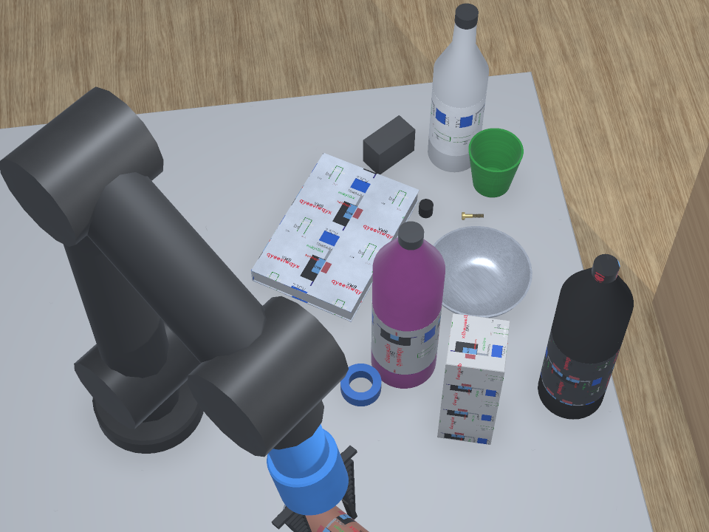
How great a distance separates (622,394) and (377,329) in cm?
110.9

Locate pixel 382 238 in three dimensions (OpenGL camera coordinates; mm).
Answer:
(39, 39, -1926)

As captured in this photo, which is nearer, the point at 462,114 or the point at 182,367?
the point at 182,367

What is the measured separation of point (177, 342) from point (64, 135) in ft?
1.416

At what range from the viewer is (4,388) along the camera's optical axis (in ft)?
6.012

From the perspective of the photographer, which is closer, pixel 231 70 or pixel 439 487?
pixel 439 487

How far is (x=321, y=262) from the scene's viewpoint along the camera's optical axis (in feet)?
6.250

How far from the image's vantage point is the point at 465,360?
1623mm

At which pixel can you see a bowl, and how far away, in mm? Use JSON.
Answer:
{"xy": [483, 271], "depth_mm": 1924}

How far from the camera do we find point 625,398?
270.9 centimetres

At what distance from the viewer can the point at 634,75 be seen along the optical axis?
123.87 inches

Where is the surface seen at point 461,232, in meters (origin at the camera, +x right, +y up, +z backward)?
(0.150, 0.047, -1.918)

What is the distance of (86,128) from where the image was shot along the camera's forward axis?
4.356ft

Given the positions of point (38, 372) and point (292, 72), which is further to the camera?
point (292, 72)

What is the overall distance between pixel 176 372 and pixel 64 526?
24.5 centimetres

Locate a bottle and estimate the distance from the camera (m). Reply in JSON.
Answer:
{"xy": [585, 339], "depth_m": 1.629}

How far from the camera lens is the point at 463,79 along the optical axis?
1852 mm

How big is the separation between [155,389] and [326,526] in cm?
27.4

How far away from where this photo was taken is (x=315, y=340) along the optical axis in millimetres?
1342
